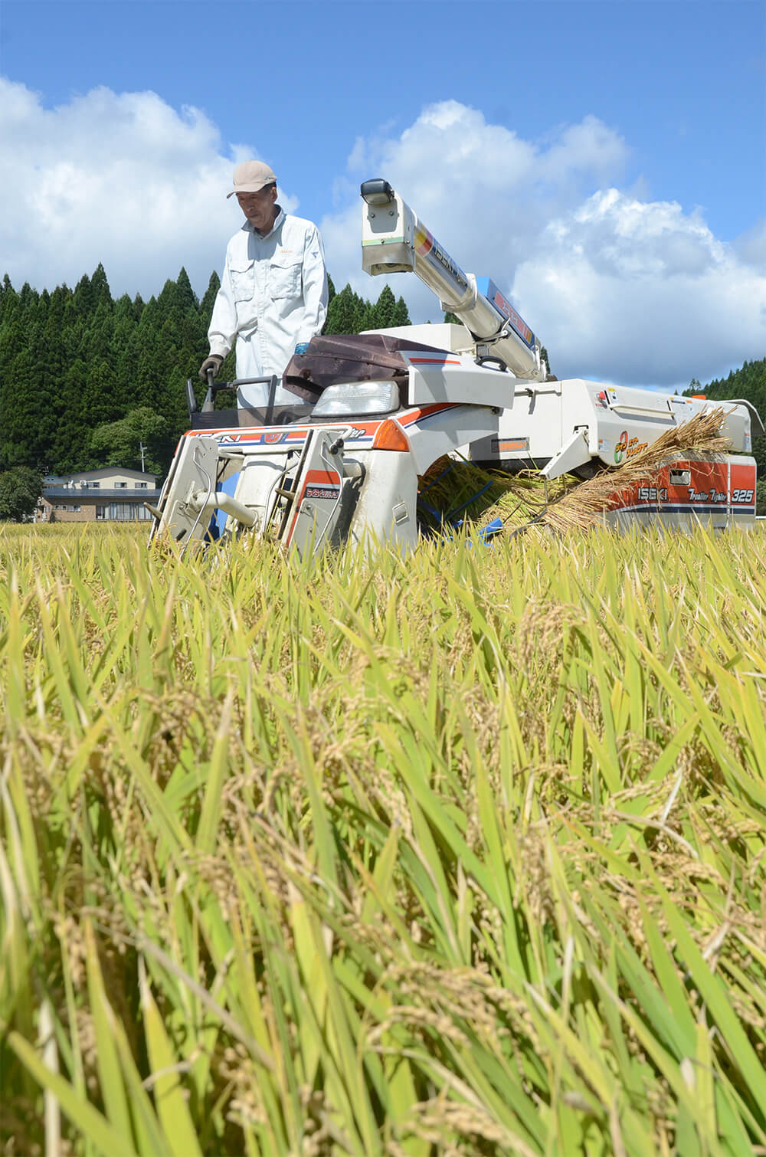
Give the depth of the farmer wearing cap at (266, 288) relative to the camera.
1) 0.80 metres
2) 4.51 metres
3) 1.43 metres
4) 2.54 metres
-> 2
Assess if the spot at pixel (321, 355) is at a larger distance from the camera than the spot at pixel (2, 983).
1) No
2) Yes
-> 2
How much more remote from the camera is the spot at pixel (433, 496) than the spot at pixel (329, 472)?
1) 0.88 metres
2) 0.42 metres
-> 1
Could you estimate how far the brown canvas cover is from the camera?
1) 2.92 metres
2) 4.34 metres
3) 6.45 metres
-> 2
How far is the spot at pixel (433, 496) located from the farmer wearing cap at (266, 288)?
1) 1.06 metres
2) 1.98 metres
3) 0.57 metres
-> 1
Distance between the brown canvas cover at (347, 361) and the spot at pixel (329, 472) please
1) 0.67 metres
2) 1.43 metres
3) 3.03 metres
4) 6.45 metres
-> 1
